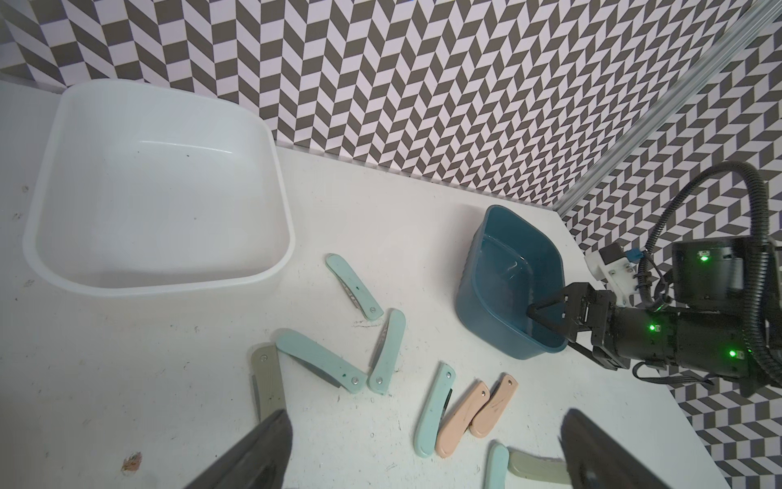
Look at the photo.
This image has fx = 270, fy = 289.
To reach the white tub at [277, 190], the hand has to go left.
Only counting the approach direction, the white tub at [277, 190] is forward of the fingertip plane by 24.2cm.
